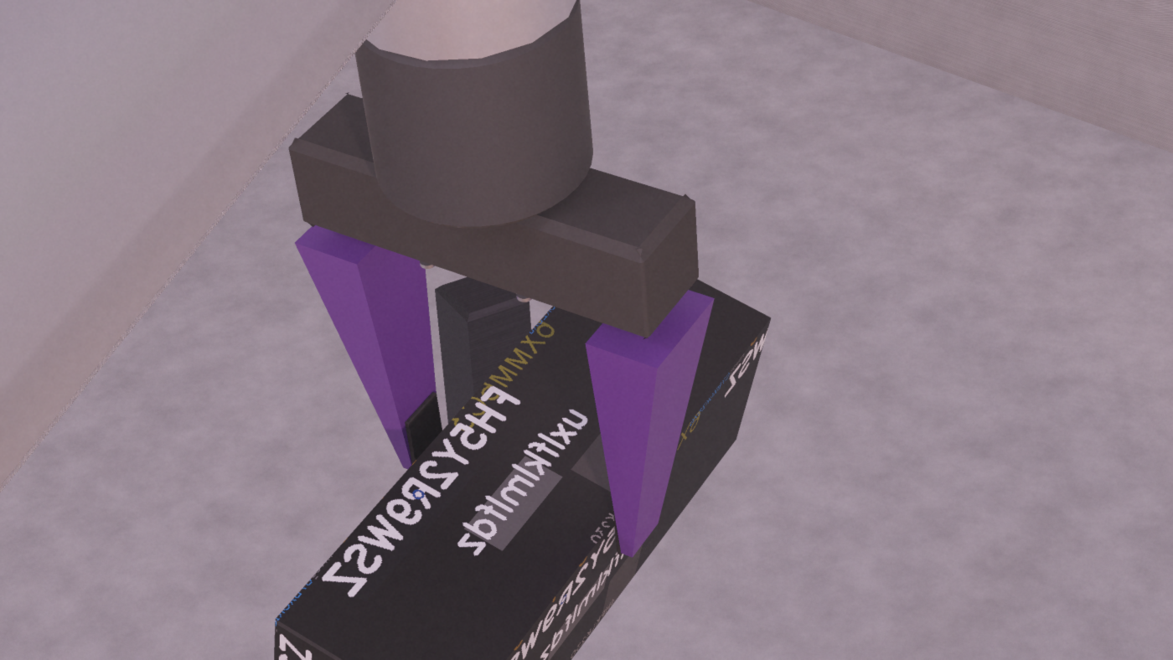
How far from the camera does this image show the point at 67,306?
0.886 ft

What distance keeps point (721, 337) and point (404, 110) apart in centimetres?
19.6

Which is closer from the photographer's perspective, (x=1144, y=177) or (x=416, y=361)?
(x=416, y=361)

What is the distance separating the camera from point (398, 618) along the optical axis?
24.98 inches

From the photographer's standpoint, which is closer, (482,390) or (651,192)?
(651,192)

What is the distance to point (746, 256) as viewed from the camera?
9.773 feet

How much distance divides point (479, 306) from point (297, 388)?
130.5 cm

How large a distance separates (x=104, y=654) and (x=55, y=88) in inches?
84.31

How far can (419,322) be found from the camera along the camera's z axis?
26.98 inches

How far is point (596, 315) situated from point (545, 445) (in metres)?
0.096

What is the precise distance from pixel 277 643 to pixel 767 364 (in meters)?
2.142

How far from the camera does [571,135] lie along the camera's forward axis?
0.583 metres

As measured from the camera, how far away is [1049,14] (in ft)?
10.600

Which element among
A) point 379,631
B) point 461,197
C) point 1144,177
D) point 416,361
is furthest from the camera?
point 1144,177

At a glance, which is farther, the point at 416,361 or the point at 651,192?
the point at 416,361

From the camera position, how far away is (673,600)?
237.1 cm

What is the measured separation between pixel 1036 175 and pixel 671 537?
0.991 metres

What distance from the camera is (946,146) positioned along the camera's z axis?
322.2 centimetres

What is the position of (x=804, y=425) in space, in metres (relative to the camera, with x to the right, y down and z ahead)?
(0.270, 0.118, 2.637)

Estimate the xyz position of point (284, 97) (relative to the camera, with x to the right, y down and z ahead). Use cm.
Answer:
(-4.9, -3.8, 34.7)

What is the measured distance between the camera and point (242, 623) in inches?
93.34

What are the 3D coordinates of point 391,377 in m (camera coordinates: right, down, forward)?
(-0.062, 0.015, 0.680)

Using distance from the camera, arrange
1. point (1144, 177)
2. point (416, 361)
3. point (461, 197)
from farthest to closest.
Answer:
point (1144, 177), point (416, 361), point (461, 197)
